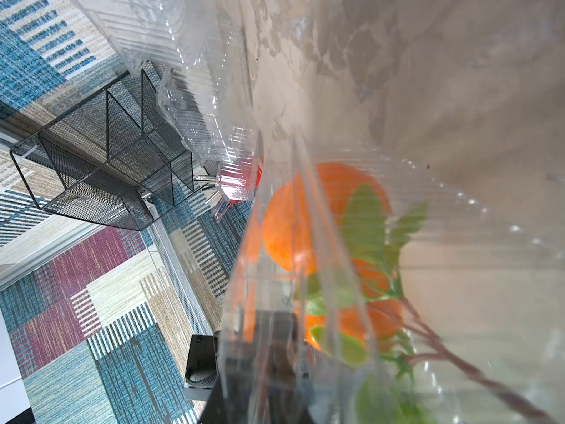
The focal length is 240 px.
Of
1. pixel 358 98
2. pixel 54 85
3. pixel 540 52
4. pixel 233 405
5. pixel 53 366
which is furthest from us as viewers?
pixel 53 366

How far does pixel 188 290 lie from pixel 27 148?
0.497 metres

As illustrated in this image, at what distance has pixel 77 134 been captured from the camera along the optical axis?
17.86 inches

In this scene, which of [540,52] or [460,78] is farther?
[460,78]

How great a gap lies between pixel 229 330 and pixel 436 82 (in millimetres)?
173

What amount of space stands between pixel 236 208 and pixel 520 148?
2.422 feet

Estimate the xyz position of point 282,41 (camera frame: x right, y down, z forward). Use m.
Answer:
(-0.001, -0.137, 0.207)

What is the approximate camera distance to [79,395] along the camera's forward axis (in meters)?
0.660

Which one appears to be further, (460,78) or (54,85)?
(54,85)

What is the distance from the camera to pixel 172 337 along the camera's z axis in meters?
0.712

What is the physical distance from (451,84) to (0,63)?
52.5 centimetres

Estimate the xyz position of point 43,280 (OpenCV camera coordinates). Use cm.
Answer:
(-79.0, 21.2, 70.5)

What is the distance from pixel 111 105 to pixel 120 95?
0.101 ft

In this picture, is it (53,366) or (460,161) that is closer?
(460,161)

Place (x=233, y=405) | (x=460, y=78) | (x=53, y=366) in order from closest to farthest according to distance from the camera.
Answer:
1. (x=233, y=405)
2. (x=460, y=78)
3. (x=53, y=366)

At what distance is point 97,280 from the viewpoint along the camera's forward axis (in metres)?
0.720

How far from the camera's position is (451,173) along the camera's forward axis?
0.135m

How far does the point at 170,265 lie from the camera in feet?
2.392

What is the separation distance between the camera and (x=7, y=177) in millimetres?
424

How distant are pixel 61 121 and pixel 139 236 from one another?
42.7 centimetres

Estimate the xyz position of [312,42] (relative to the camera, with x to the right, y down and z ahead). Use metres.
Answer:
(0.020, -0.113, 0.174)

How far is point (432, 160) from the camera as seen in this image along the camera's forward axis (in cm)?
14.1

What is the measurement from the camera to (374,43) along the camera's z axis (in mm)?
133
